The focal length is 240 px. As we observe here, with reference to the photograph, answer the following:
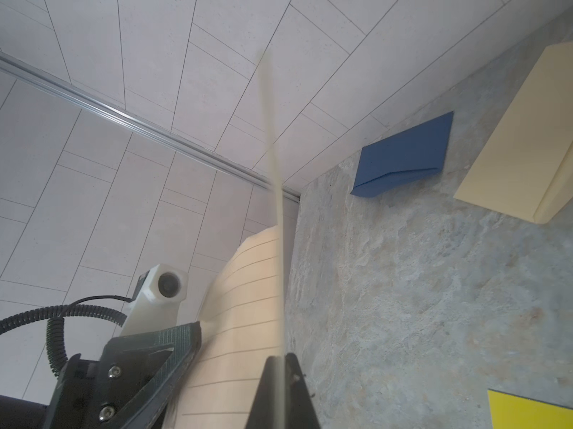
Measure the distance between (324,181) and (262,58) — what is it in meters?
0.388

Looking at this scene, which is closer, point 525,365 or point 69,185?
point 525,365

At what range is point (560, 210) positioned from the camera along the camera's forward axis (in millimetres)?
296

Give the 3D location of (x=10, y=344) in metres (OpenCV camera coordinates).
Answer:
(-0.589, 0.257, 0.481)

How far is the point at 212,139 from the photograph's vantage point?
727 millimetres

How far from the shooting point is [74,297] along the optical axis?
0.551 meters

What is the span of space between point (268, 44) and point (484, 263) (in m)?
0.492

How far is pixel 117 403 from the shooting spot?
0.450ft

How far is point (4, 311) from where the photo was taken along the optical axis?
49.0 cm

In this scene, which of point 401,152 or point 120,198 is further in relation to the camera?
point 120,198

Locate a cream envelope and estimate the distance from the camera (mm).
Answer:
(542, 131), 337 mm

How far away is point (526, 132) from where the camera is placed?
35.1 cm

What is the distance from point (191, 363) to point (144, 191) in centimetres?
66.5

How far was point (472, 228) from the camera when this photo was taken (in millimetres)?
370

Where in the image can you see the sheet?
[244,316]

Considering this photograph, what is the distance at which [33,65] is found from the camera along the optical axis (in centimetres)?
58.6

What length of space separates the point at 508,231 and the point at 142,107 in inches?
32.12

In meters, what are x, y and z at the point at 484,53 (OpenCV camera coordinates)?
(0.328, -0.250, 0.424)
